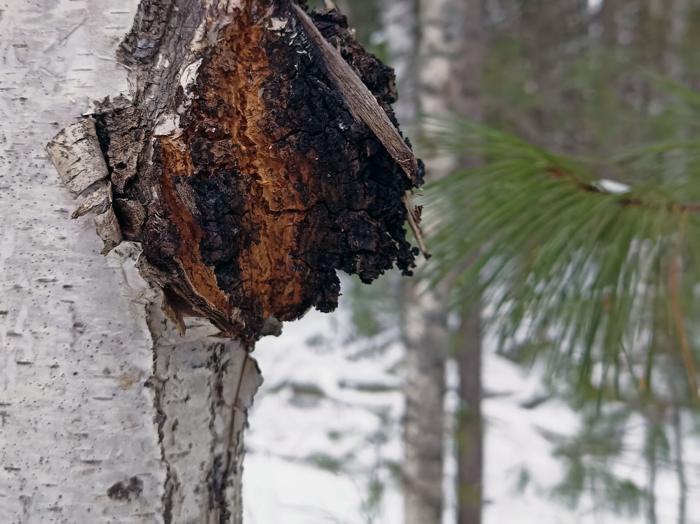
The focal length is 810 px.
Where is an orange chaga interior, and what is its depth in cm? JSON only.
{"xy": [247, 169], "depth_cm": 46.6}
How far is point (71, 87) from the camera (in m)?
0.459
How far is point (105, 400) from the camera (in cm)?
46.2
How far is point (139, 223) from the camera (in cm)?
45.0
